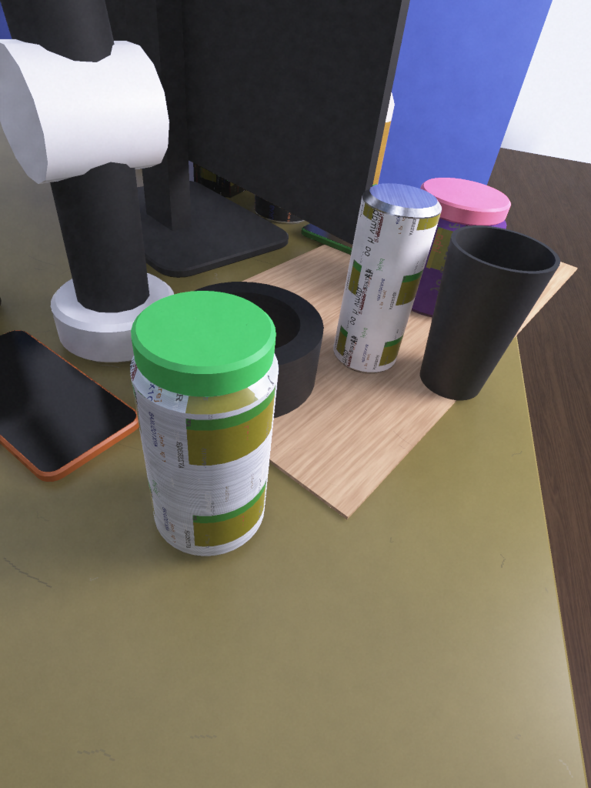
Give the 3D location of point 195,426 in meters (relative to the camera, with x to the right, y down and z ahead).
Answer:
(-0.039, 0.013, 0.186)

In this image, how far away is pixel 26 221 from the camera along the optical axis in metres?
0.53

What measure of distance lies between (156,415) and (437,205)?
9.09 inches

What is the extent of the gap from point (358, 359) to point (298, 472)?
0.12 m

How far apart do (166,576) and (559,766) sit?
0.20 meters

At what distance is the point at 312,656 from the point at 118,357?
0.24 metres

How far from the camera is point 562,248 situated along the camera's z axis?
2.68m

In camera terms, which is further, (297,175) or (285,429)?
(297,175)

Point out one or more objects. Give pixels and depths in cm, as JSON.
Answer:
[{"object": "jar", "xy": [205, 415], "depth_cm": 18.3}, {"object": "monitor", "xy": [261, 118], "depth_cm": 40.1}]

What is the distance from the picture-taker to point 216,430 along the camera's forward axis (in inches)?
7.46

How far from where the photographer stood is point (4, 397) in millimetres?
319

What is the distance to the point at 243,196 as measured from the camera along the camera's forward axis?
2.159ft

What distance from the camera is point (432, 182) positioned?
16.91 inches

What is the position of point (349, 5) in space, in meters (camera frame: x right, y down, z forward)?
(0.035, -0.250, 0.306)

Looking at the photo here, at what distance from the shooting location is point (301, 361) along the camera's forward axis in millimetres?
317

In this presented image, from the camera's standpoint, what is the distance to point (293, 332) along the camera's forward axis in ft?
1.20

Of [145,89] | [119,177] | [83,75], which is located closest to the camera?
[83,75]

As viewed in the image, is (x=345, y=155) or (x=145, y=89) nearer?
(x=145, y=89)
